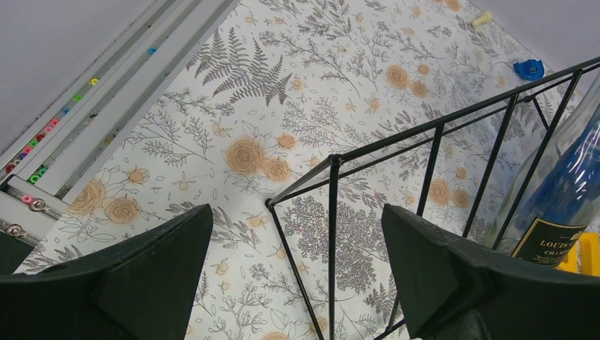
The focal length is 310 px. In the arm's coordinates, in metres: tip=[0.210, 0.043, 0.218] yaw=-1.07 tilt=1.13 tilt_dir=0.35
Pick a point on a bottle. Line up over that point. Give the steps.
Bottle: pixel (557, 210)
Spot straight below the gripper: (243, 231)
Error right in the picture ≈ 0.317 m
Error up in the picture ≈ 0.021 m
Picture right, in the arm's axes = (cos(yaw), sin(yaw)) = (cos(-1.07), sin(-1.07)) = (0.480, -0.877)
Picture up, in the arm's axes = (-sin(yaw), cos(yaw)) = (0.877, 0.480)
Move = error right × picture right + error up × picture up = 0.317 × (0.480, -0.877) + 0.021 × (0.877, 0.480) = (0.171, -0.268) m
New position = tip + move = (0.210, 0.043) + (0.171, -0.268) = (0.381, -0.225) m
Length of the move = √(0.171² + (-0.268)²) = 0.318 m
Lined up to begin with (within 0.02 m)? 0.318 ≥ 0.02, so no
